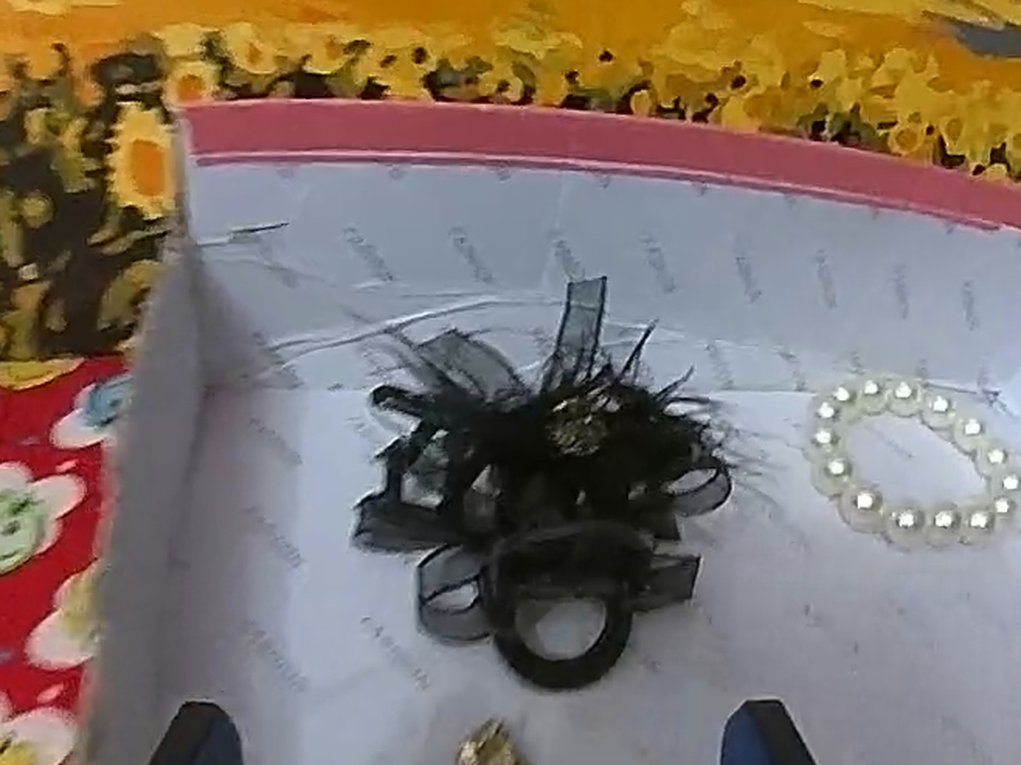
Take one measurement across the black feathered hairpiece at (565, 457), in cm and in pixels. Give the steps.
Actual size ≈ 6.8 cm
Opposite edges: (417, 581), (650, 388)
Size in pixels = √((650 − 417)² + (581 − 388)²) = 303 px
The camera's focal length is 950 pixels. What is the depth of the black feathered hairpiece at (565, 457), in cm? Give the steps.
Depth = focal length × actual size / size in pixels = 950 × 6.8 / 303 = 21.3 cm
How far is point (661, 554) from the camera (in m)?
0.216
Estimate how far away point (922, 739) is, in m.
0.204
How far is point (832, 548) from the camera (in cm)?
24.4
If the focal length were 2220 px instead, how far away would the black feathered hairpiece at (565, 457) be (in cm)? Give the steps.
Depth = focal length × actual size / size in pixels = 2220 × 6.8 / 303 = 49.8 cm
